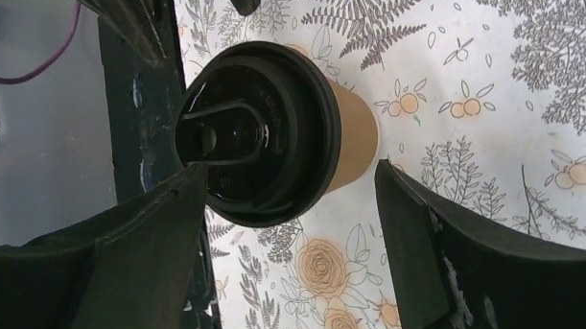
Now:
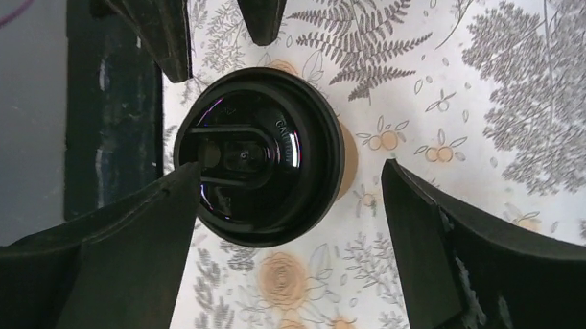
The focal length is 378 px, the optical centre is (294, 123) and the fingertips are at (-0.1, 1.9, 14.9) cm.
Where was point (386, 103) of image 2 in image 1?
[399, 64]
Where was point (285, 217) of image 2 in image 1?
[279, 191]
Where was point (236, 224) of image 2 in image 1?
[237, 205]
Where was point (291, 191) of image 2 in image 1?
[282, 164]
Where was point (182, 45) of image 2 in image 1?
[144, 18]
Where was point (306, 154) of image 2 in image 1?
[293, 124]
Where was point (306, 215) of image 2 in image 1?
[308, 189]
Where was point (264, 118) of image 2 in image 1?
[250, 92]
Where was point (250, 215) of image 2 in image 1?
[248, 193]
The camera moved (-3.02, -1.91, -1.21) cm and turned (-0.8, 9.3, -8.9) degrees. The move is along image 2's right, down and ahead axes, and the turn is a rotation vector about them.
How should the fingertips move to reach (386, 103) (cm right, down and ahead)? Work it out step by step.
Match in image 1: (399, 64)
Lens distortion: small
With the camera's turn undone = (399, 64) rotated by (0.8, -9.3, 8.9) degrees = (344, 72)
Disparity in x = 344 - 386 = -42 px
Pixels from centre = 344 - 294 = 50 px
Depth = (focal length * move right - pixels from centre * move ahead) / disparity = (378 * (-3.02) - 50 * (-1.21)) / (-42) = (-1141.56 - (-60.5)) / (-42) = -1081.06 / (-42) = 25.7 cm
Right of the camera = (x - centre x) * depth / focal length = (386 - 294) * 25.7 / 378 = 6.3 cm
Down from the camera = (y - centre y) * depth / focal length = (103 - 123) * 25.7 / 378 = -1.4 cm
Offset = (right, down, depth) - fingertips = (6.3, -1.4, 25.7) - (-0.1, 1.9, 14.9) = (6.4, -3.3, 10.8) cm
Would closing now pinch that exact spot? no
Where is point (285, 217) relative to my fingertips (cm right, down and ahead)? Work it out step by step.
Match in image 1: (279, 191)
Lens distortion: small
With the camera's turn undone = (279, 191) rotated by (0.8, -9.3, 8.9) degrees = (207, 179)
Disparity in x = 207 - 285 = -78 px
Pixels from centre = 207 - 294 = -87 px
Depth = (focal length * move right - pixels from centre * move ahead) / disparity = (378 * (-3.02) - (-87) * (-1.21)) / (-78) = (-1141.56 - 105.27) / (-78) = -1246.83 / (-78) = 16.0 cm
Right of the camera = (x - centre x) * depth / focal length = (285 - 294) * 16.0 / 378 = -0.4 cm
Down from the camera = (y - centre y) * depth / focal length = (217 - 123) * 16.0 / 378 = 4.0 cm
Offset = (right, down, depth) - fingertips = (-0.4, 4.0, 16.0) - (-0.1, 1.9, 14.9) = (-0.3, 2.1, 1.1) cm
Would closing now pinch that exact spot? no
